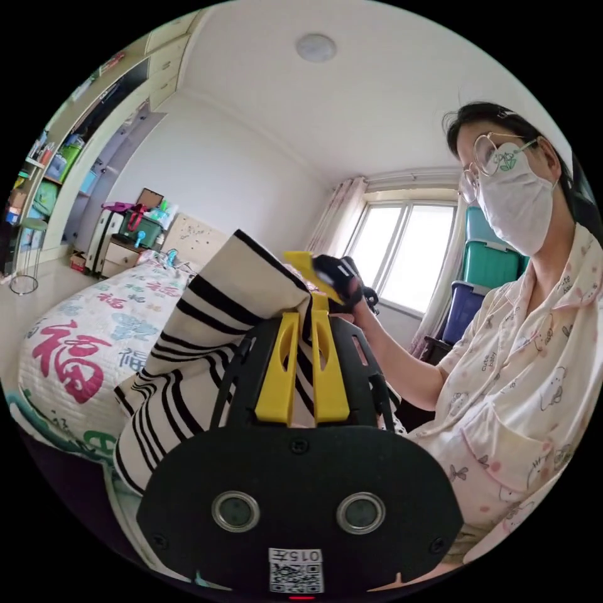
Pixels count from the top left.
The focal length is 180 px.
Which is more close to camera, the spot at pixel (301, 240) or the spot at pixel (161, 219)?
spot at pixel (161, 219)
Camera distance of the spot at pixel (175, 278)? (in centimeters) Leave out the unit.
134
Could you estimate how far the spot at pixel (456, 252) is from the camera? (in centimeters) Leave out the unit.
130
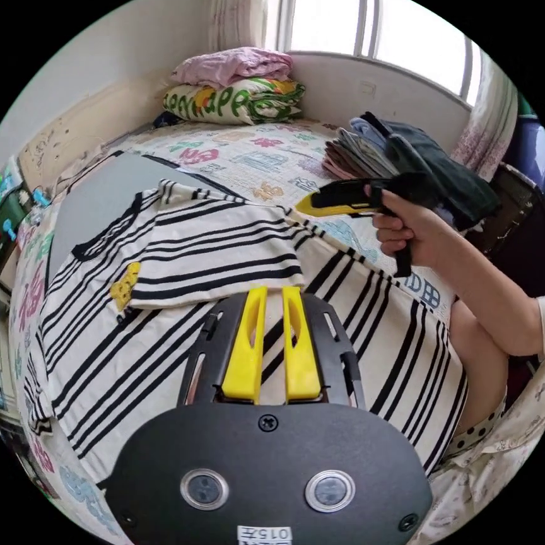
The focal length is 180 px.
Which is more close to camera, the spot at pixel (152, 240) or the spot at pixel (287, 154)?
spot at pixel (152, 240)
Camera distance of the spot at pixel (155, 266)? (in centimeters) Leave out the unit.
27
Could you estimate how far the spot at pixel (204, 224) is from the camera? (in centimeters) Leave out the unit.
32
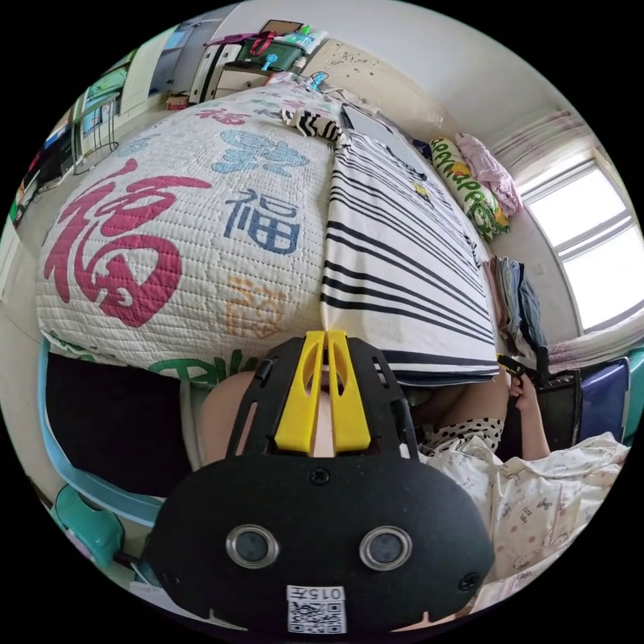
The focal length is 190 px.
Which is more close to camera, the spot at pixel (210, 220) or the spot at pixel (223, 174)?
spot at pixel (210, 220)
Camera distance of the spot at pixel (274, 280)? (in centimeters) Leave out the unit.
19
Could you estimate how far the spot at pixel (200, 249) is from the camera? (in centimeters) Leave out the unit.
16
